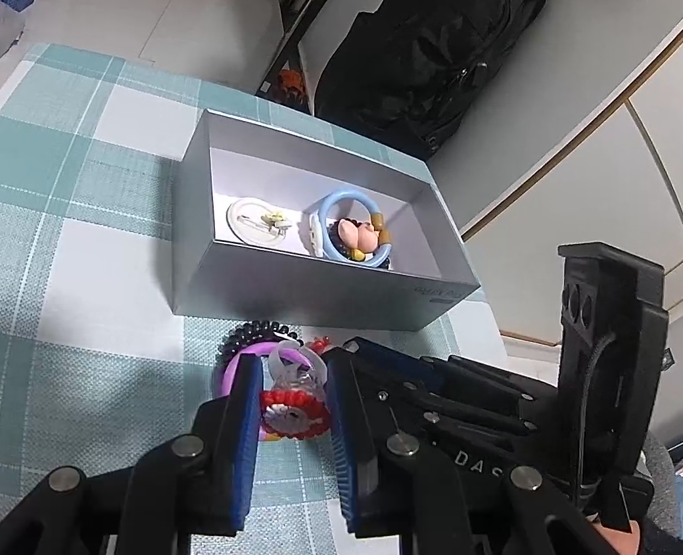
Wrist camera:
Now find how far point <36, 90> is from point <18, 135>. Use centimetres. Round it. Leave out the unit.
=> 5
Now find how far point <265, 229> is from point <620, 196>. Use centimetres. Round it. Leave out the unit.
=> 62
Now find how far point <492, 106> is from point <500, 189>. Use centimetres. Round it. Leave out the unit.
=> 14
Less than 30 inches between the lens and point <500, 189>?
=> Yes
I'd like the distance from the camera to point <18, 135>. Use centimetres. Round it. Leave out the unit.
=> 18
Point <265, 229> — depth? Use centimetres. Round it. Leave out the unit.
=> 26
